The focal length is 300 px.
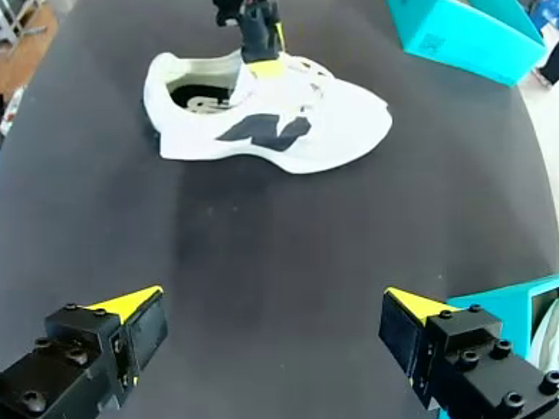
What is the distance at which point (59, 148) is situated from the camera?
325 mm

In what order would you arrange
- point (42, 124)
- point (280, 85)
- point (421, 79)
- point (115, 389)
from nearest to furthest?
point (115, 389) < point (280, 85) < point (42, 124) < point (421, 79)

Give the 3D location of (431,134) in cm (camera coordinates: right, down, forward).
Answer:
(23.1, -11.0, 40.7)

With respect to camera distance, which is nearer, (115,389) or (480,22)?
(115,389)

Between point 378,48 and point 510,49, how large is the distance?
272 mm

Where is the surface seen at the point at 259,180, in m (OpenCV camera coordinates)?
(-0.023, -0.034, 0.352)

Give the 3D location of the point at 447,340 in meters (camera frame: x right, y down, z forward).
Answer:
(0.045, 0.036, 0.067)

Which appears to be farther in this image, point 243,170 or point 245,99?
point 243,170

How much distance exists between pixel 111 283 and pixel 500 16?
0.901 metres

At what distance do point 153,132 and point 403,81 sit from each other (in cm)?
38.6

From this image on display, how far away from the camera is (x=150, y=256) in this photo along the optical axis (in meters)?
0.311

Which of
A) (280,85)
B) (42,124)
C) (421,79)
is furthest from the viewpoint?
(421,79)

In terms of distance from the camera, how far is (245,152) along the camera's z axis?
1.128 feet

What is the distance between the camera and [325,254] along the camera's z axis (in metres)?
0.339

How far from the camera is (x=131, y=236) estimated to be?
0.314 m

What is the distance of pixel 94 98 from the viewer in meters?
0.351

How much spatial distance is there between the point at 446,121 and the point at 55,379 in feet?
1.714

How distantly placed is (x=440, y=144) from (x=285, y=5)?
354 millimetres

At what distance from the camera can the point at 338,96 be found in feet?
1.020

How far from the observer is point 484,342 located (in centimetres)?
6.6

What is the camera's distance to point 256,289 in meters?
0.319

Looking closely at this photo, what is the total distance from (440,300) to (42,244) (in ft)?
1.666

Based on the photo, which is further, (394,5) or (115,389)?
(394,5)
